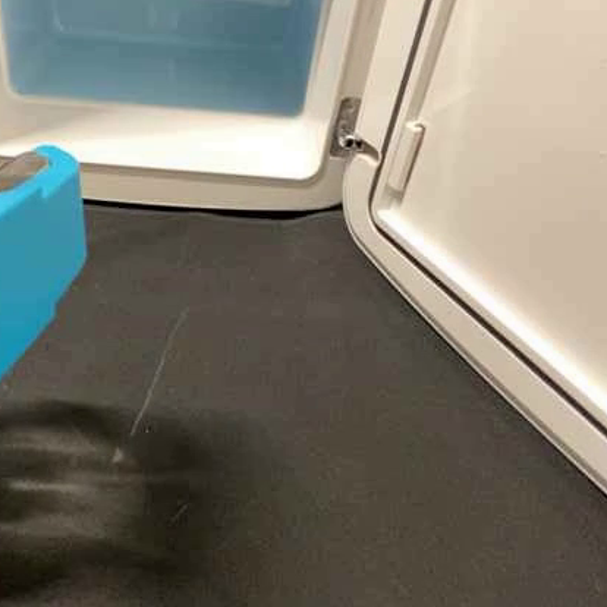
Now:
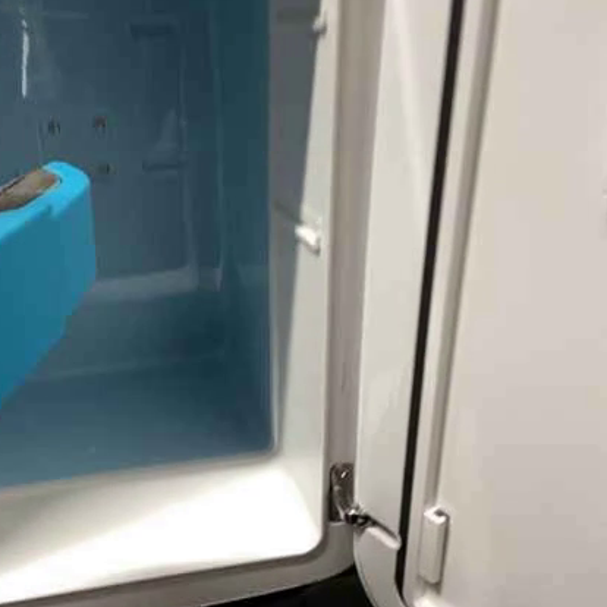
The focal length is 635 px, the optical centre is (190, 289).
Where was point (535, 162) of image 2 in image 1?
out of view
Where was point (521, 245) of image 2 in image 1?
out of view
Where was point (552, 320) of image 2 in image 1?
out of view
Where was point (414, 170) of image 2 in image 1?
out of view
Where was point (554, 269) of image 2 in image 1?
out of view
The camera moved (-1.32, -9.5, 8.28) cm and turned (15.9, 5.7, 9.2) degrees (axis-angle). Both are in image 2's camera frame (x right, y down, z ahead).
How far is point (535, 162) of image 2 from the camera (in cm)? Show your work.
Same point in image 1: out of view, so can't triangulate
Estimated depth: about 18.2 cm
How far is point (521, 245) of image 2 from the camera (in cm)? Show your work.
Same point in image 1: out of view, so can't triangulate
Estimated depth: about 19.0 cm
